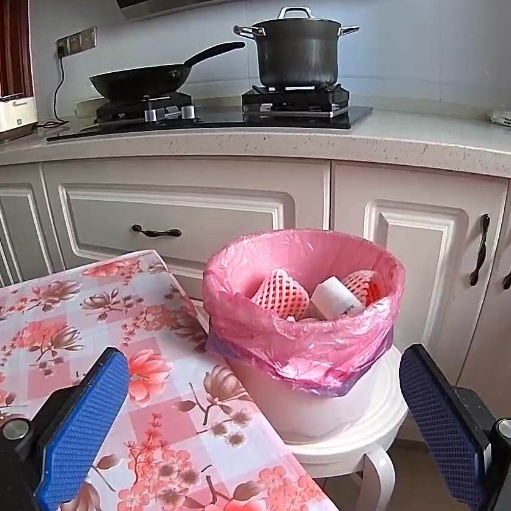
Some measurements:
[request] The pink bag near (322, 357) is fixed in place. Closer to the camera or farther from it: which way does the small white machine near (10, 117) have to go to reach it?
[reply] Closer
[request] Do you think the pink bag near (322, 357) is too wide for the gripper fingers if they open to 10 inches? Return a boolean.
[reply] False
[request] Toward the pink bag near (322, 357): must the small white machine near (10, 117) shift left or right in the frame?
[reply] Right
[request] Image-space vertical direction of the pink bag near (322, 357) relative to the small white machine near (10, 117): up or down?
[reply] Down
